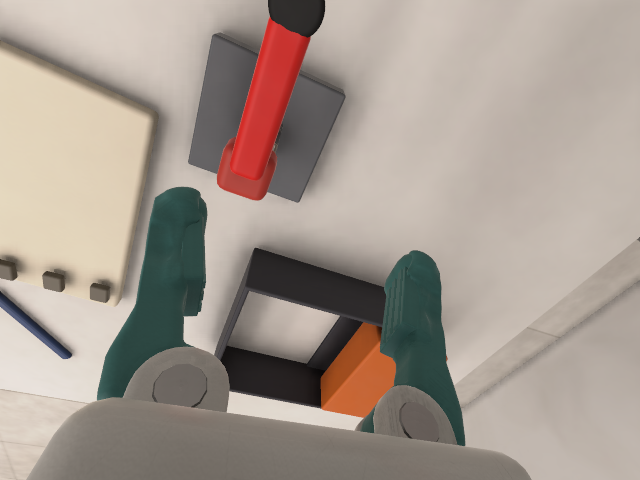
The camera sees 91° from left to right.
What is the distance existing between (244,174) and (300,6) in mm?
75

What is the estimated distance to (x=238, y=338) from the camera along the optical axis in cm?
39.2

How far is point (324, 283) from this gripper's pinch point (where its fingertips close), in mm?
189

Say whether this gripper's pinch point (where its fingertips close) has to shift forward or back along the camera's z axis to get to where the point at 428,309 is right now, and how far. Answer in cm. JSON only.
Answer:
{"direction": "back", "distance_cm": 1.8}

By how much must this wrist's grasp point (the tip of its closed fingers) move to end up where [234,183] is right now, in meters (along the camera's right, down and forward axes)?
(-0.039, -0.031, 0.044)

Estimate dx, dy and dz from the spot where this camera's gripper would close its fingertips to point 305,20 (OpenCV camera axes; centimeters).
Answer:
(0.0, -8.6, -0.1)

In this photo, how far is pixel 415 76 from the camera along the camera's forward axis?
8.72 inches

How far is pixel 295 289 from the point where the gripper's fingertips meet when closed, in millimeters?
168

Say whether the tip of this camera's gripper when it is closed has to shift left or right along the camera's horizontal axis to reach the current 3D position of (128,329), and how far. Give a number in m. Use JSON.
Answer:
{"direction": "left", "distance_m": 0.034}

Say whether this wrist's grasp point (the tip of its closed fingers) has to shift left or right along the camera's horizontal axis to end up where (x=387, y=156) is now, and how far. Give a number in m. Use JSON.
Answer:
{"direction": "right", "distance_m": 0.061}

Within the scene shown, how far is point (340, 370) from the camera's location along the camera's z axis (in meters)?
0.357

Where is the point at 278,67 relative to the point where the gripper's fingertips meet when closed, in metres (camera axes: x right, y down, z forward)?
(-0.011, -0.073, 0.009)

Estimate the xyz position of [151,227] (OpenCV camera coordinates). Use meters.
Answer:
(-0.049, -0.004, 0.091)

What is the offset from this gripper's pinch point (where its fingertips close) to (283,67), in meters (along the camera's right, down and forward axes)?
(-0.009, -0.073, 0.009)

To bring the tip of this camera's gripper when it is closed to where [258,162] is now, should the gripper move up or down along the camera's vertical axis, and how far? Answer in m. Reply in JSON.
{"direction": "up", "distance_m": 0.039}

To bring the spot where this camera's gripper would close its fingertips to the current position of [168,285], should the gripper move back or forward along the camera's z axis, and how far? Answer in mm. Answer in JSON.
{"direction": "back", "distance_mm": 45}

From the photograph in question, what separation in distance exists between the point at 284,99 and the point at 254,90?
0.013 m

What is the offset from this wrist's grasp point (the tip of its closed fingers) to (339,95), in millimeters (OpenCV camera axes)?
(19, -98, 88)

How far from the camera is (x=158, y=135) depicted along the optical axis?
243mm

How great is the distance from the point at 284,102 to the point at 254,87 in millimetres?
14
